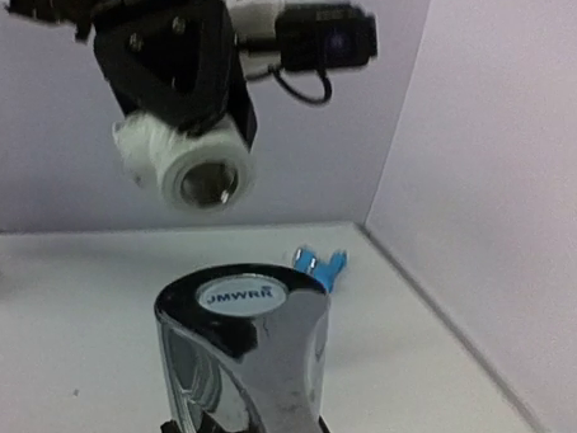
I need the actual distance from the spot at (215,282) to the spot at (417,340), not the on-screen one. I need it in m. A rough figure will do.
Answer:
0.61
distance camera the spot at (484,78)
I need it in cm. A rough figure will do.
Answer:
64
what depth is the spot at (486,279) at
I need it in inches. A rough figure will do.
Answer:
26
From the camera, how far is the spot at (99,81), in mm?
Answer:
586
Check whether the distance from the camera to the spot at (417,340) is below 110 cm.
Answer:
yes
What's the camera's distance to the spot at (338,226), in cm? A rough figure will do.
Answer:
88
